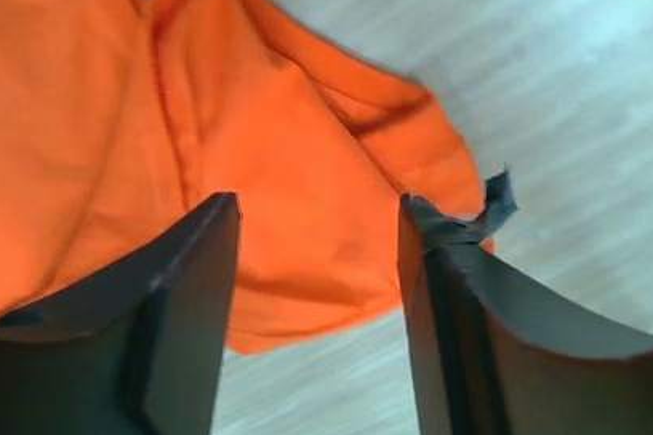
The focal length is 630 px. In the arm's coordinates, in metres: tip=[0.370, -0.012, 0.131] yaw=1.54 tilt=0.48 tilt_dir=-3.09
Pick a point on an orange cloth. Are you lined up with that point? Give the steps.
Orange cloth: pixel (24, 107)
Where the gripper would land: (333, 69)
Offset right in the image ≈ -0.131 m
Offset up in the image ≈ -0.019 m
Image right, in the arm's axes = (cos(yaw), sin(yaw)) = (cos(1.54), sin(1.54)) = (0.031, 1.000)
Image up, in the arm's axes = (-sin(yaw), cos(yaw)) = (-1.000, 0.031)
Move = offset right · image right + offset up · image up = -0.131 · (0.031, 1.000) + (-0.019) · (-1.000, 0.031) = (0.015, -0.132) m
New position = tip + move = (0.370, -0.012) + (0.015, -0.132) = (0.385, -0.144) m
Distance to move = √(0.015² + (-0.132)²) = 0.133 m
Lined up (within 0.02 m)? 0.133 ≥ 0.02, so no
